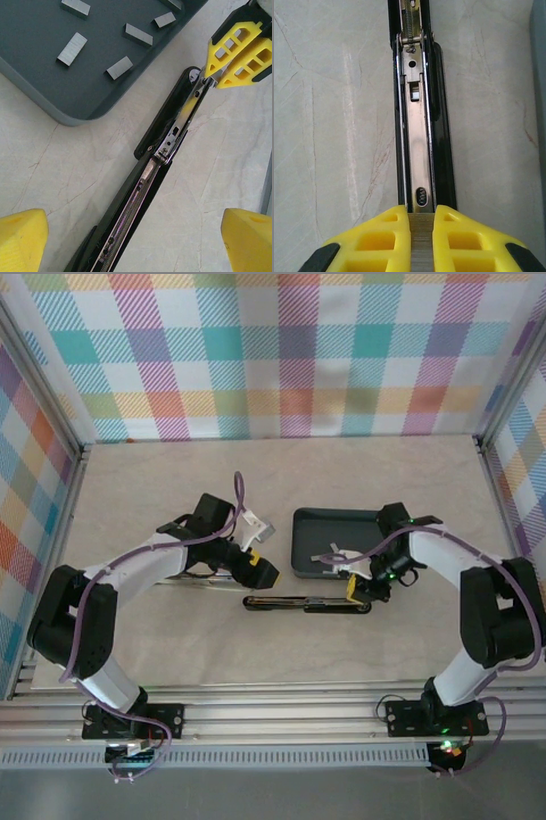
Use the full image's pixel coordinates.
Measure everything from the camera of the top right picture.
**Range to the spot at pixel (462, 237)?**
7.0 cm.

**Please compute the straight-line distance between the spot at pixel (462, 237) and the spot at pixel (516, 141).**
8.3 cm.

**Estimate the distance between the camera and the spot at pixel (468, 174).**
13.6 cm.

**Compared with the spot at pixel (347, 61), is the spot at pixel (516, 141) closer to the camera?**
Yes.

